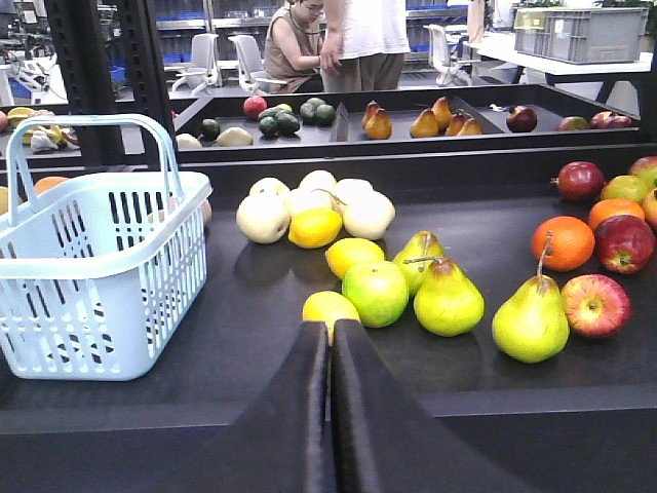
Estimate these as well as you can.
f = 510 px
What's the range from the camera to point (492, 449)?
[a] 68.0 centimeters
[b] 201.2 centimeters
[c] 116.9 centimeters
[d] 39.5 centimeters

[d]

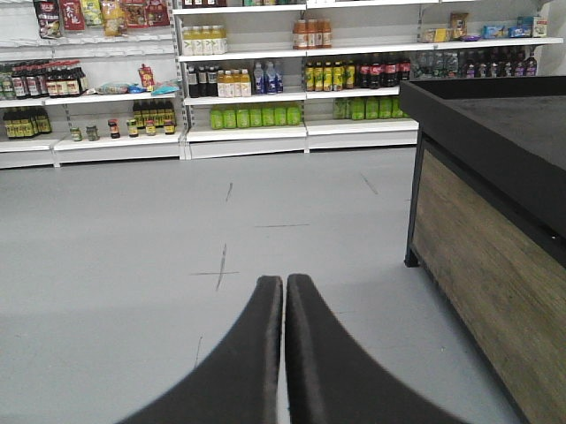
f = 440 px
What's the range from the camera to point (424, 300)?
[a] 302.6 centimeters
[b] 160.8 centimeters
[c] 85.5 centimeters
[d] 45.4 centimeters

[b]

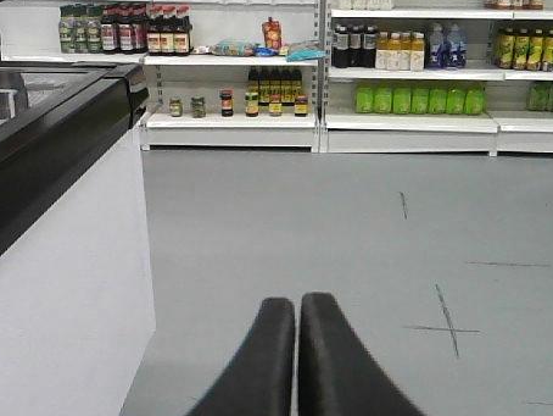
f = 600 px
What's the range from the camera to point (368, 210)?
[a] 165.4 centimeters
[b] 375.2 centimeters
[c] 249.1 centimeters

[c]

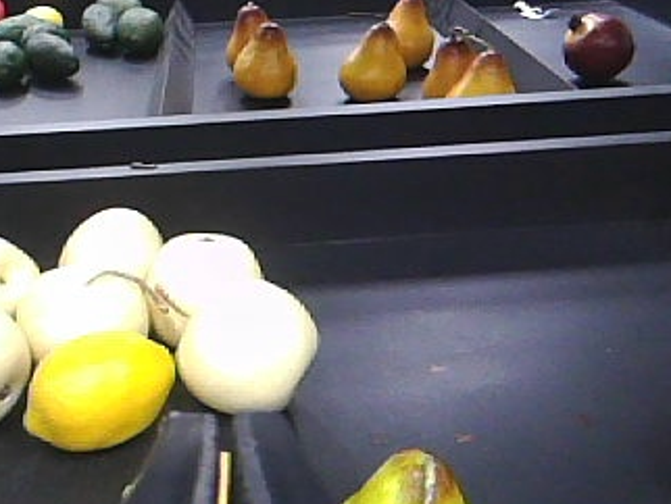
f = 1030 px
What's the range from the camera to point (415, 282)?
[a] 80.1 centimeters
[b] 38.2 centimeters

[a]

